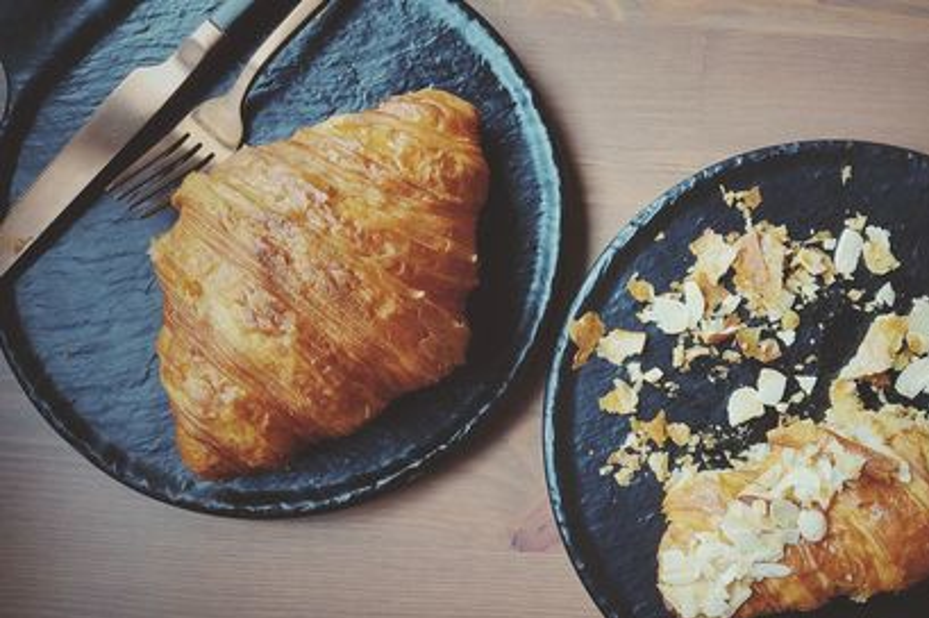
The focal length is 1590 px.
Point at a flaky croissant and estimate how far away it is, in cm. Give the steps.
Position in the image: (316, 280)
Opposite edges: (180, 448), (466, 103)
Apparent size = √((466 − 180)² + (448 − 103)²) = 448 px
Actual size ≈ 15.5 cm
Depth = focal length × actual size / apparent size = 1590 × 15.5 / 448 = 55.0 cm
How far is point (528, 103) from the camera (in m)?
0.596
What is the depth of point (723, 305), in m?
0.586
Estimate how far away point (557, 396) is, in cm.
58.2
